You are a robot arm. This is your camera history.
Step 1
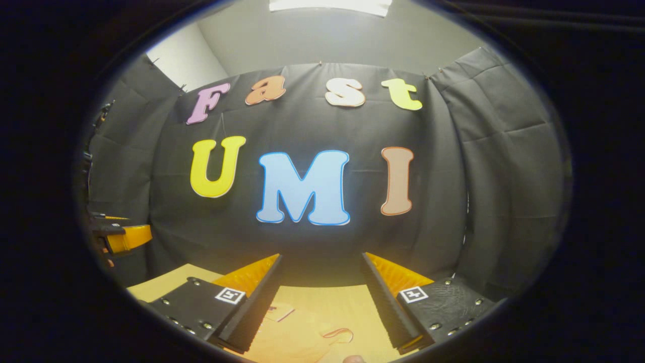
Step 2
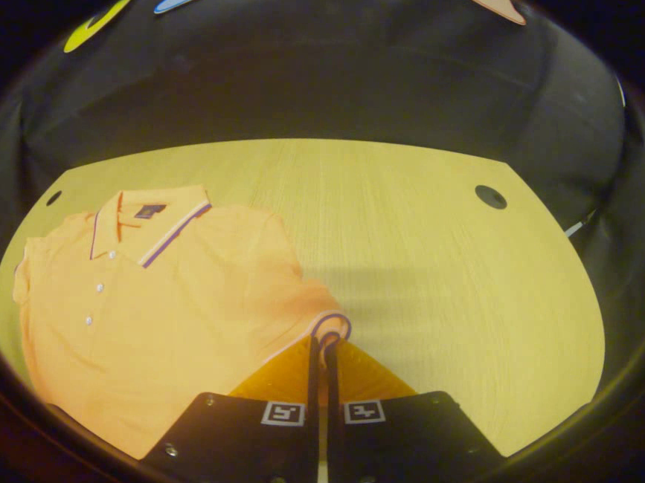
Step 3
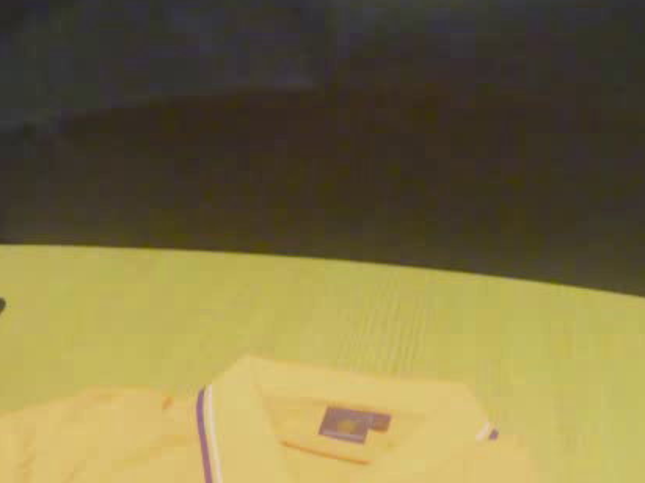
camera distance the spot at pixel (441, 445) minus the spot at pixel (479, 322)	-12 cm
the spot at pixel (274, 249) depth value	50 cm
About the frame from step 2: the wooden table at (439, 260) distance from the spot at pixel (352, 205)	11 cm
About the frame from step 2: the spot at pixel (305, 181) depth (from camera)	28 cm
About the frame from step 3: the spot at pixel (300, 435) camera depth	27 cm
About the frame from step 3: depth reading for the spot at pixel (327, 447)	26 cm
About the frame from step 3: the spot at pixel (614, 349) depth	34 cm
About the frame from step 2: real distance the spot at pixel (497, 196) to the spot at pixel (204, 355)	39 cm
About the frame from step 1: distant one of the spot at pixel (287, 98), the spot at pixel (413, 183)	the spot at pixel (287, 98)
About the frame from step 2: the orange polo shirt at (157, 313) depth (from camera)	15 cm
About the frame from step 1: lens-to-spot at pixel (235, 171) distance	64 cm
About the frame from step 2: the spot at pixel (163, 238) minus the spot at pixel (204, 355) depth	7 cm
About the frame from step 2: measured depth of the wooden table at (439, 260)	20 cm
